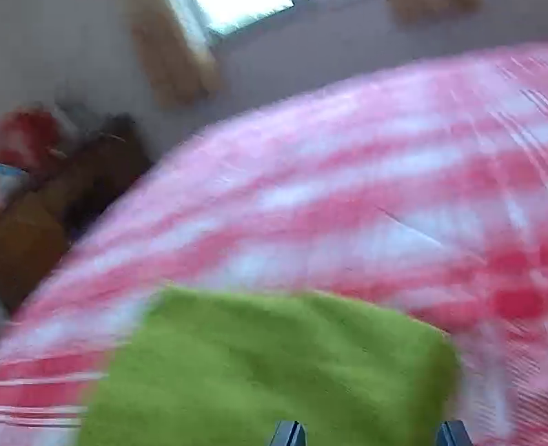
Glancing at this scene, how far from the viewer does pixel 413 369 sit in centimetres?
18.3

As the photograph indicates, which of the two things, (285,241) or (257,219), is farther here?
(257,219)

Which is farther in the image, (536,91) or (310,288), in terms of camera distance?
(536,91)

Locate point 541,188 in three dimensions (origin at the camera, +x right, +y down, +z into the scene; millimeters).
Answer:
(215, -39, 300)

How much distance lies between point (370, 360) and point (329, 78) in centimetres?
193.0

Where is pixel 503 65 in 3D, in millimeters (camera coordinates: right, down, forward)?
(474, -379, 799)

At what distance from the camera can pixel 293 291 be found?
32.5cm

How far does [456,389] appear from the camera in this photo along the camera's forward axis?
183 millimetres

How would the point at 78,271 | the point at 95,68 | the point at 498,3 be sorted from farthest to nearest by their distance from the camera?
1. the point at 95,68
2. the point at 498,3
3. the point at 78,271

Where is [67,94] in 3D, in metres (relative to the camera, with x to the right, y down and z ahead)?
(-1.283, -0.834, 2.303)

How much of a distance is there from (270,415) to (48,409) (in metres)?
0.29

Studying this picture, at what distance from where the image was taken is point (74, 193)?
1.90 meters

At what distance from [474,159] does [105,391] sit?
1.278ft

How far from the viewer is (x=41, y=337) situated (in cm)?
50.4

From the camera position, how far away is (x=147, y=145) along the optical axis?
2.41 m

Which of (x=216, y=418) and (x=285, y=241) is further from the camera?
(x=285, y=241)

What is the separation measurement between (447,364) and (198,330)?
0.15 meters

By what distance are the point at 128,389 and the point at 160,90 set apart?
2119 millimetres

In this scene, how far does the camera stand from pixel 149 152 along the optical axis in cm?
243.2

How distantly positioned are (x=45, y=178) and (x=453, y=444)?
6.652 feet

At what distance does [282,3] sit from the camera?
191.4 cm

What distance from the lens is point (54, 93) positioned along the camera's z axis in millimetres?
2375

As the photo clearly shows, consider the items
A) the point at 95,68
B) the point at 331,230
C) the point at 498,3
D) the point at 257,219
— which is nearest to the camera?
the point at 331,230
